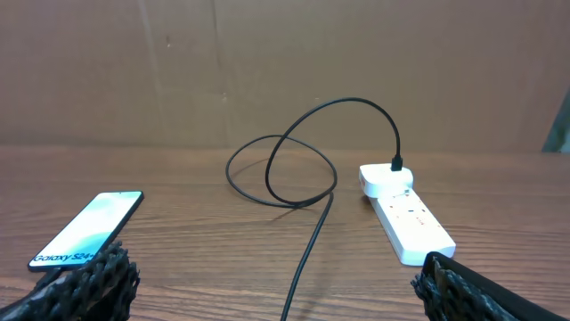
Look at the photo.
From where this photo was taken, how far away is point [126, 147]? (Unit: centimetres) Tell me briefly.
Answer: The camera sees point [126, 147] at a depth of 66.5 centimeters.
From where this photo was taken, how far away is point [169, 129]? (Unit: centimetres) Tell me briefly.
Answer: The camera sees point [169, 129] at a depth of 65.2 centimeters.
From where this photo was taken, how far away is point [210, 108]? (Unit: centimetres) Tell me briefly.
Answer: The camera sees point [210, 108] at a depth of 62.0 centimeters.
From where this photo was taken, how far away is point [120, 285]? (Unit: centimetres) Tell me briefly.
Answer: The camera sees point [120, 285] at a depth of 8.5 centimeters.
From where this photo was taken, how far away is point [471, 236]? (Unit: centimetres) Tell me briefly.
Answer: The camera sees point [471, 236] at a depth of 36.9 centimeters.
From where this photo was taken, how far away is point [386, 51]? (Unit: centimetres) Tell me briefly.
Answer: The camera sees point [386, 51] at a depth of 53.8 centimeters.
